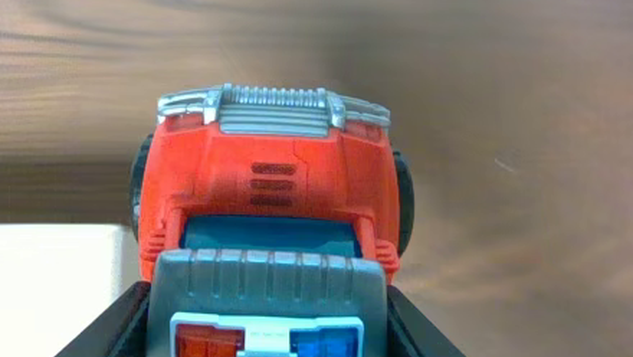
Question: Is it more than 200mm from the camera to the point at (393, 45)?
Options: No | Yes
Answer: Yes

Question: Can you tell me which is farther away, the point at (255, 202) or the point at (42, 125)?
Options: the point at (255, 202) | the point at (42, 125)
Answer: the point at (42, 125)

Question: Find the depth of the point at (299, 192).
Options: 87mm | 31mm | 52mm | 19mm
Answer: 87mm

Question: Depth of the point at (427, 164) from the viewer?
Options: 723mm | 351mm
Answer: 351mm

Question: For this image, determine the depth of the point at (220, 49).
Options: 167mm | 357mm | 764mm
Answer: 357mm

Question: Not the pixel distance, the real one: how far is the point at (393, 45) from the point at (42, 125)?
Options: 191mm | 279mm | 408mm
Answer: 279mm

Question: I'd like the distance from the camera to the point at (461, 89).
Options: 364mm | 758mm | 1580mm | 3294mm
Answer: 364mm

